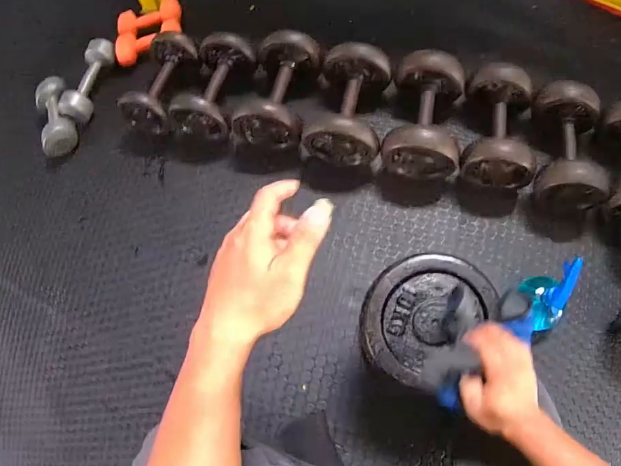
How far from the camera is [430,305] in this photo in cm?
50.1

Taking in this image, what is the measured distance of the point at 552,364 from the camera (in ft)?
2.159

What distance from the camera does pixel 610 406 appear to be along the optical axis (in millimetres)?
607

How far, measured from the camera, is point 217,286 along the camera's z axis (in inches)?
12.15

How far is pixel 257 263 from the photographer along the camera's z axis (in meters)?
0.298

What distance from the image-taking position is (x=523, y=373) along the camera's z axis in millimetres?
402

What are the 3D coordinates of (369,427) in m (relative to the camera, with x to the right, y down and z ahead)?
(0.086, 0.340, 0.675)

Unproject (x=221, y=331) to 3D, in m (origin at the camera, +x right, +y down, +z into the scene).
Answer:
(-0.065, 0.069, 0.288)

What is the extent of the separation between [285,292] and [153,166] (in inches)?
27.71

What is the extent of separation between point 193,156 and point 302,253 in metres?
0.668

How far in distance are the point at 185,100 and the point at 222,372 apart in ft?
2.109

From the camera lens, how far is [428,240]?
2.482ft

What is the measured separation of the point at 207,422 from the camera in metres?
0.268

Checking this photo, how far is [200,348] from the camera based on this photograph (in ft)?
0.947

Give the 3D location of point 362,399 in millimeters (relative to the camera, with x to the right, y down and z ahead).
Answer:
(79, 291, 691)
